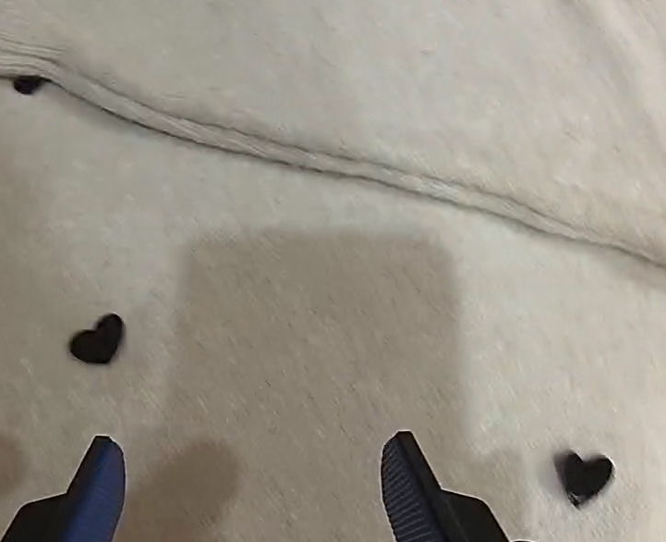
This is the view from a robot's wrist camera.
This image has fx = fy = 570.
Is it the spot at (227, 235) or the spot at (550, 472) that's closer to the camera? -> Out of the spot at (227, 235) and the spot at (550, 472), closest to the camera is the spot at (550, 472).
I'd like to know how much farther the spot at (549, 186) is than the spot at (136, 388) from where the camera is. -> The front-to-back separation from the spot at (136, 388) back to the spot at (549, 186) is 2.8 cm.
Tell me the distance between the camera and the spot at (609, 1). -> The z-distance from the camera to the spot at (609, 1) is 23.3 cm.
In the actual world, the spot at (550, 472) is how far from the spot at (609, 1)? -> The real-world distance between the spot at (550, 472) and the spot at (609, 1) is approximately 21.7 cm.
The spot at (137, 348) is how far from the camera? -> The distance from the camera to the spot at (137, 348) comes out to 17.2 cm.
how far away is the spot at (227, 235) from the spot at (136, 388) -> The distance from the spot at (136, 388) to the spot at (227, 235) is 5.9 cm.
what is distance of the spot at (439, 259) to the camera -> The distance from the camera to the spot at (439, 259) comes out to 18.4 cm.
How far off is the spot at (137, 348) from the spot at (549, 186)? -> The estimated distance from the spot at (137, 348) to the spot at (549, 186) is 15.2 cm.
